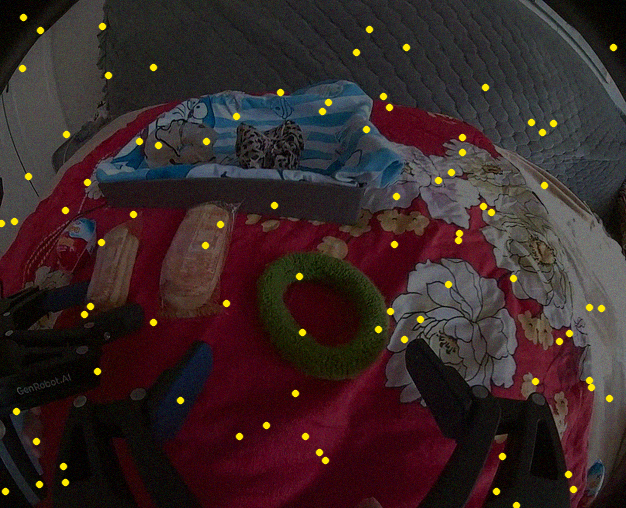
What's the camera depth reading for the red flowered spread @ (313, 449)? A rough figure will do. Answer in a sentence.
From the lens, the red flowered spread @ (313, 449) is about 99 millimetres away.
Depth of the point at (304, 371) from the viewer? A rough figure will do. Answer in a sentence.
The camera is separated from the point at (304, 371) by 113 millimetres.
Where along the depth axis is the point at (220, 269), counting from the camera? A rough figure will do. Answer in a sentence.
From the lens, the point at (220, 269) is about 145 millimetres away.
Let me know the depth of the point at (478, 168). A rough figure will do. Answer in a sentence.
The camera sees the point at (478, 168) at a depth of 243 millimetres.
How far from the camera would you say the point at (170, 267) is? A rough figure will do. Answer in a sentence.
From the lens, the point at (170, 267) is about 132 millimetres away.
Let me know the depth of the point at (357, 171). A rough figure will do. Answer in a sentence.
By my estimate, the point at (357, 171) is 153 millimetres from the camera.
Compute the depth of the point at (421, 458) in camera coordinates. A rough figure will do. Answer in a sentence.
The photo places the point at (421, 458) at a depth of 87 millimetres.
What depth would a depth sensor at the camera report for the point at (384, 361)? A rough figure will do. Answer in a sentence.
From where the picture was taken, the point at (384, 361) is about 126 millimetres away.
